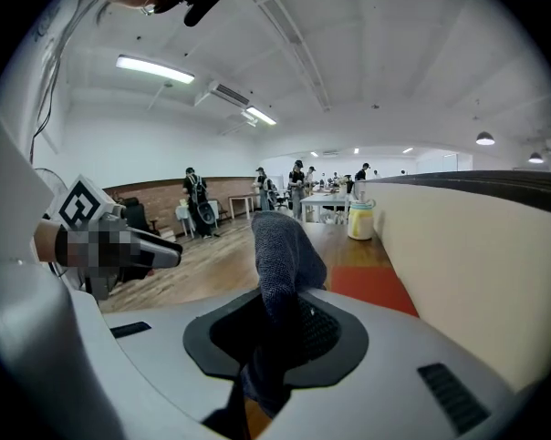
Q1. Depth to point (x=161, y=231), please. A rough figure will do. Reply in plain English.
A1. The camera sees point (x=161, y=231) at a depth of 2.4 meters.

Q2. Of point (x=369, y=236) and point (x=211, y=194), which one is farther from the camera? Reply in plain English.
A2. Between point (x=211, y=194) and point (x=369, y=236), the greater distance from the camera belongs to point (x=211, y=194).

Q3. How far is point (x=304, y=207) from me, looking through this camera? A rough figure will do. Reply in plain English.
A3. Point (x=304, y=207) is at a depth of 2.0 meters.

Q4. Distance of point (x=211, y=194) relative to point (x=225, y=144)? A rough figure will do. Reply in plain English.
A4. A string stretched from point (x=225, y=144) to point (x=211, y=194) would measure 1.7 meters.

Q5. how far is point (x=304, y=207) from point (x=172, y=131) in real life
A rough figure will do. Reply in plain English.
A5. Measured point to point, point (x=172, y=131) and point (x=304, y=207) are 3.5 meters apart.

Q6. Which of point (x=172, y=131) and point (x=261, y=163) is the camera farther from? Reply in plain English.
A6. Comparing point (x=261, y=163) and point (x=172, y=131), the more distant object is point (x=261, y=163).

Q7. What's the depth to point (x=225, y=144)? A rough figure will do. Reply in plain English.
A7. The distance from the camera to point (x=225, y=144) comes out to 3.9 meters.

